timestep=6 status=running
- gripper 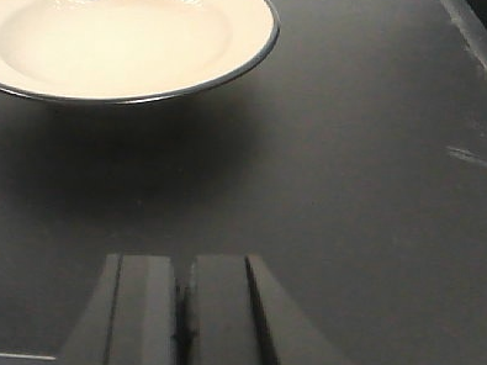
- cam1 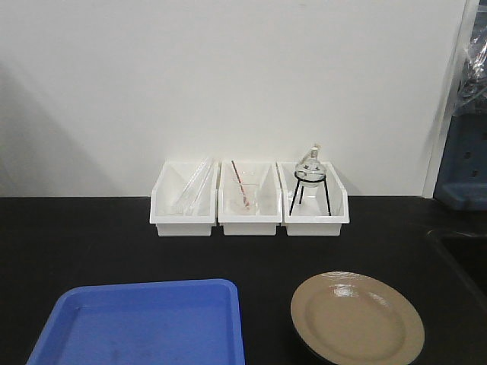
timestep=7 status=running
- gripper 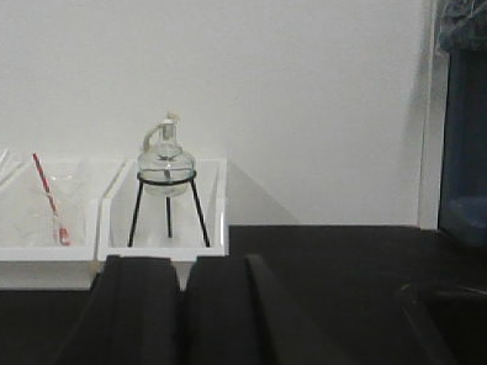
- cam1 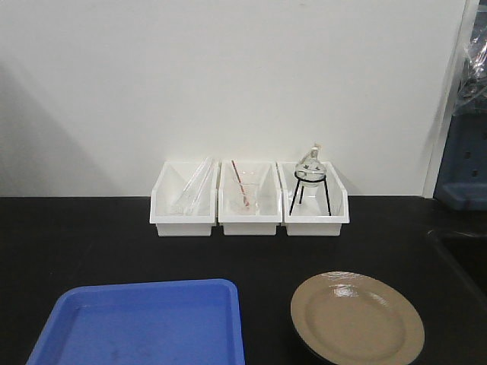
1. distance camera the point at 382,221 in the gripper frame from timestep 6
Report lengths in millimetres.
354 millimetres
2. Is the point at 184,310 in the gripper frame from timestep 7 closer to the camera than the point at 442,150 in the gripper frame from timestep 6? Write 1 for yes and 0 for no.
1
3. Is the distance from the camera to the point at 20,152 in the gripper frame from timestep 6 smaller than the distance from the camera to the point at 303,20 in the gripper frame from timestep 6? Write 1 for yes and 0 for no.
1
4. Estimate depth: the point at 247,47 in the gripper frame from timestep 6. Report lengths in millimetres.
400 millimetres
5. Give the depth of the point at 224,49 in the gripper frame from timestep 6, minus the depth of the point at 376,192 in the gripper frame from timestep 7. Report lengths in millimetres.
-564 millimetres
